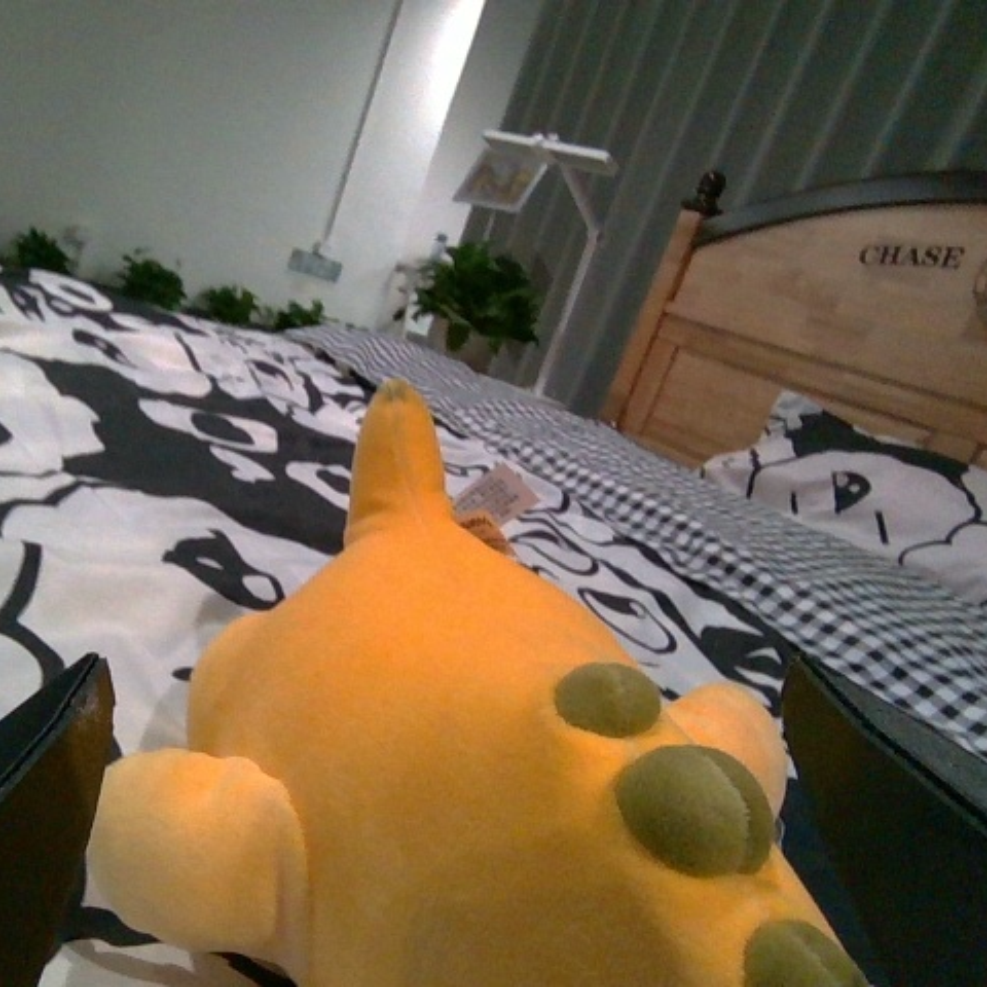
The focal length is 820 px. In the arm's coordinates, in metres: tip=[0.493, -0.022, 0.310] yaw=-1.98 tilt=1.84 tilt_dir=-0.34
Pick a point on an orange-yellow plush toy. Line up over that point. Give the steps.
Orange-yellow plush toy: at (418, 821)
Spot straight below the gripper: below the picture
Offset right in the picture ~ 0.013 m
Offset up in the picture ~ 0.042 m
Picture right, in the arm's axes = (cos(yaw), sin(yaw)) = (cos(-1.98), sin(-1.98)) = (-0.398, -0.917)
Picture up, in the arm's axes = (-sin(yaw), cos(yaw)) = (0.917, -0.398)
Move = offset right * picture right + offset up * picture up = 0.013 * (-0.398, -0.917) + 0.042 * (0.917, -0.398) = (0.033, -0.029) m
Target = tip + move = (0.493, -0.022) + (0.033, -0.029) = (0.526, -0.051) m
Distance to move = sqrt(0.033**2 + (-0.029)**2) = 0.044 m
Lined up to begin with (within 0.02 m)? 0.044 >= 0.02, so no
